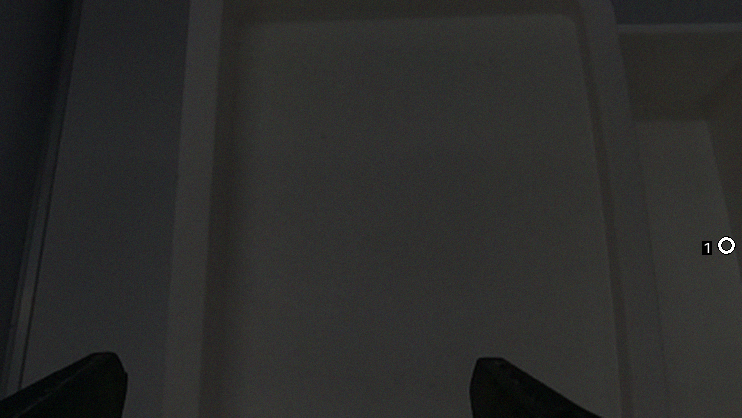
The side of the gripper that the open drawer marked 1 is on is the right.
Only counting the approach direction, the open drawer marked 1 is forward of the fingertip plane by 17.9 centimeters.
